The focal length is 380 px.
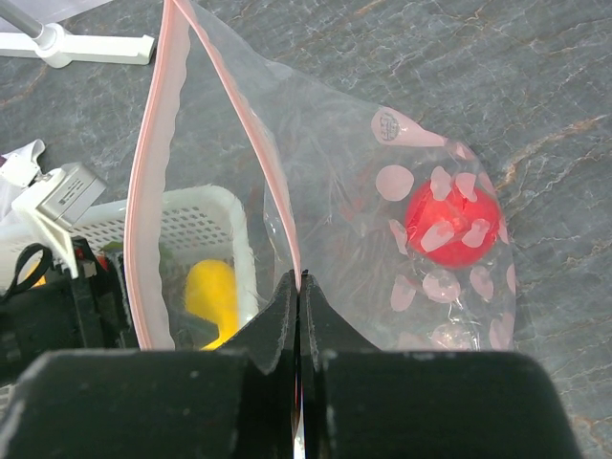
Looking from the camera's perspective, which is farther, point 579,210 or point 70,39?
point 70,39

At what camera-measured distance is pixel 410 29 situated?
423 mm

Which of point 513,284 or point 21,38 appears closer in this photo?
point 513,284

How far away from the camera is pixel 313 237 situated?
1.177 feet

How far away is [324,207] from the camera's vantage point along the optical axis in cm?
36.9

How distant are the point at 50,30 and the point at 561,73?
66.1 cm

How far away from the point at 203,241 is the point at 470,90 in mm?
323

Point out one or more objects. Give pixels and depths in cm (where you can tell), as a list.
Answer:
- narrow pink zipper (153, 172)
- round red pomegranate (451, 215): 33.8 cm

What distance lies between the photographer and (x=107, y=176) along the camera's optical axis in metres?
0.497

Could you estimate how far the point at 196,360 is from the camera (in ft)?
0.112

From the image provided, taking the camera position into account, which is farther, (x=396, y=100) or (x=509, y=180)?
(x=396, y=100)

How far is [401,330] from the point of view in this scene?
0.356 m

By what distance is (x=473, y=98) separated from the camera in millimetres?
388

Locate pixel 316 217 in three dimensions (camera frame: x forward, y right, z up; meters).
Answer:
(0.364, 0.011, 0.012)

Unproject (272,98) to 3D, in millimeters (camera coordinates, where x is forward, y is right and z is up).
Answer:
(420, -36, 149)

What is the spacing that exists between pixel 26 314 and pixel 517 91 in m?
0.461

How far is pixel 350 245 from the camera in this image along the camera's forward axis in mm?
368
